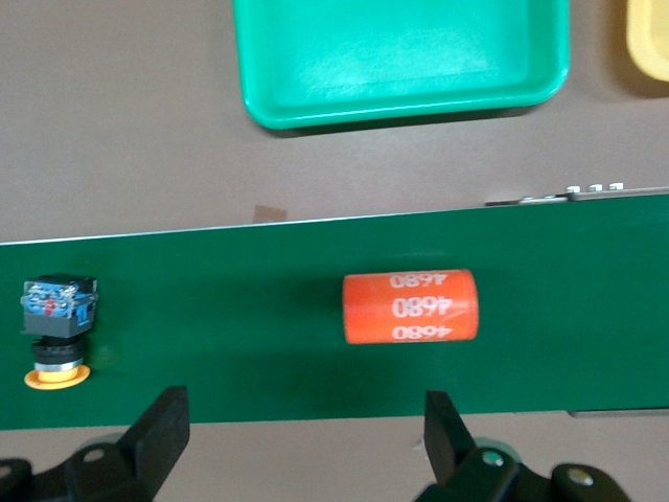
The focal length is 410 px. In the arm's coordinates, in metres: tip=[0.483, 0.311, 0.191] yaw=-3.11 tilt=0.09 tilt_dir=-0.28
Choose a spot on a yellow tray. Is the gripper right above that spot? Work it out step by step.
Yellow tray: pixel (644, 21)
Where the gripper would land: (336, 319)
Offset right in the picture ~ 0.225 m
Offset up in the picture ~ 0.211 m
Picture right, in the arm's axes = (cos(yaw), sin(yaw)) = (cos(-3.11), sin(-3.11)) = (-1.000, -0.032)
Picture up, in the arm's axes = (-sin(yaw), cos(yaw)) = (0.032, -1.000)
Move = offset right * picture right + offset up * picture up = 0.225 * (-1.000, -0.032) + 0.211 * (0.032, -1.000) = (-0.218, -0.218) m
Target = tip + move = (0.483, 0.311) + (-0.218, -0.218) = (0.265, 0.093) m
Length of the move = sqrt((-0.218)**2 + (-0.218)**2) = 0.308 m
Lined up (within 0.02 m)? 0.308 >= 0.02, so no
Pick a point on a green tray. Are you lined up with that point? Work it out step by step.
Green tray: pixel (328, 62)
Where the gripper would land: (336, 319)
Offset right in the picture ~ -0.008 m
Offset up in the picture ~ 0.203 m
Picture right, in the arm's axes = (cos(yaw), sin(yaw)) = (cos(-3.11), sin(-3.11)) = (-1.000, -0.032)
Picture up, in the arm's axes = (-sin(yaw), cos(yaw)) = (0.032, -1.000)
Move = offset right * picture right + offset up * picture up = -0.008 * (-1.000, -0.032) + 0.203 * (0.032, -1.000) = (0.014, -0.203) m
Target = tip + move = (0.483, 0.311) + (0.014, -0.203) = (0.497, 0.108) m
Length of the move = sqrt(0.014**2 + (-0.203)**2) = 0.203 m
Lined up (within 0.02 m)? 0.203 >= 0.02, so no
